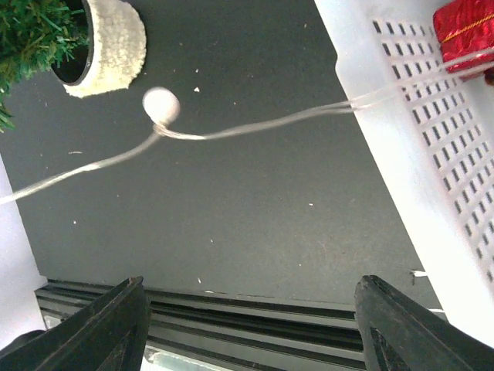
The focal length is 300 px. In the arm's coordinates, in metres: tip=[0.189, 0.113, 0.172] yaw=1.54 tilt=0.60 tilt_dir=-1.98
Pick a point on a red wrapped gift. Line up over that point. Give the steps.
Red wrapped gift: pixel (463, 27)
Where the gripper would land: (369, 185)
Offset right in the image: about 0.046 m
Offset up in the image: about 0.091 m
Image right, in the arm's axes = (cos(yaw), sin(yaw)) = (cos(1.54), sin(1.54)) = (0.031, 1.000)
Image up, in the arm's axes = (-sin(yaw), cos(yaw)) = (-1.000, 0.031)
Move = offset right * image right + offset up * image up = 0.046 * (0.031, 1.000) + 0.091 * (-1.000, 0.031) = (-0.090, 0.049) m
New position = tip + move = (0.189, 0.113) + (-0.090, 0.049) = (0.099, 0.162) m
Distance to move = sqrt((-0.090)^2 + 0.049^2) = 0.102 m
Lined up already (within 0.02 m)? 0.102 >= 0.02, so no
